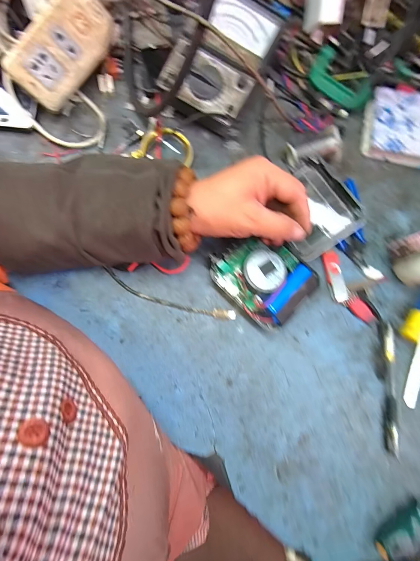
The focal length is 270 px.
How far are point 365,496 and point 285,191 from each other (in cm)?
34.5

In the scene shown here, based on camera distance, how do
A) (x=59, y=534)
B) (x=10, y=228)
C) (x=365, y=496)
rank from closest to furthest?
(x=59, y=534), (x=10, y=228), (x=365, y=496)

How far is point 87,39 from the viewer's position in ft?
1.162

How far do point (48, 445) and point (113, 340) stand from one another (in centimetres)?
17.6

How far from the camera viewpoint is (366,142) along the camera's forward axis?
1.277 feet

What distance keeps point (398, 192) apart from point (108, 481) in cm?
47.4

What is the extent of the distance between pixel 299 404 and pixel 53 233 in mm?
330

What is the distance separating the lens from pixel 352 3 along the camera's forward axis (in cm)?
39.9

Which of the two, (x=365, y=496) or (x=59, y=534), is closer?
(x=59, y=534)

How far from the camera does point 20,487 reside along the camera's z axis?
5.24 inches

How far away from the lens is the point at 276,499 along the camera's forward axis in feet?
0.965

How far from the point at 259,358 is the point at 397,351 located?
0.560ft

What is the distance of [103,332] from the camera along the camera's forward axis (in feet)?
1.071

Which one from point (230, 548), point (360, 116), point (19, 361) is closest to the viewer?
point (19, 361)

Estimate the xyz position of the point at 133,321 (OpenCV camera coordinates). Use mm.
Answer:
(-94, 50, 330)

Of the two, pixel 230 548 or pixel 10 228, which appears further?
pixel 230 548

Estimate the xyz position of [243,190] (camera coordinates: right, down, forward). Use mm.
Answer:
(32, -87, 258)

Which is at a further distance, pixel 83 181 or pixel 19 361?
pixel 83 181

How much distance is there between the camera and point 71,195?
0.837 ft

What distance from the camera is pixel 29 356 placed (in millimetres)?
193

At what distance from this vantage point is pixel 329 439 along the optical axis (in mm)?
313

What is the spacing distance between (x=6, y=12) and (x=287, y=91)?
0.399 m

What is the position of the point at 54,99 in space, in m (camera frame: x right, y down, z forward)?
(-0.206, -0.239, 0.355)
